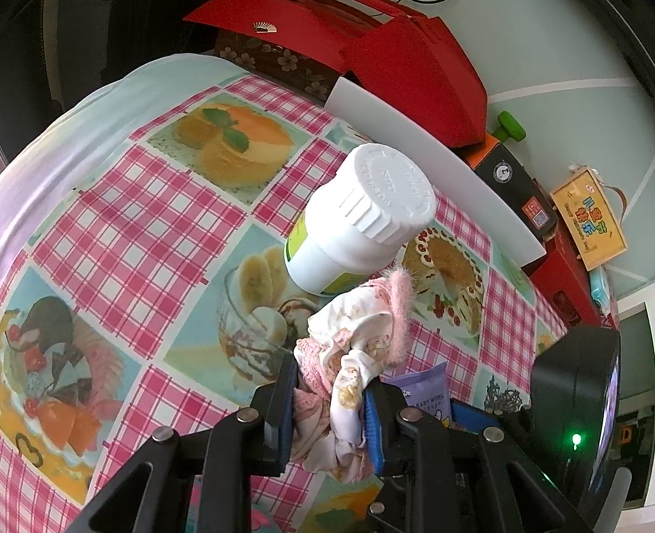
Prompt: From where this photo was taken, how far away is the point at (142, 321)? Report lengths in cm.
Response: 13.5

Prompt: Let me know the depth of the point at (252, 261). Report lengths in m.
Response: 0.182

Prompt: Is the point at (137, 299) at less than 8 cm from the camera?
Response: Nope.

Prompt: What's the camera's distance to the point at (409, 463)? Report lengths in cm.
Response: 5.8

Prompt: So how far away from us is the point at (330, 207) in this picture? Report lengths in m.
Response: 0.130

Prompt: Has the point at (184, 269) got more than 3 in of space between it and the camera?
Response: Yep.

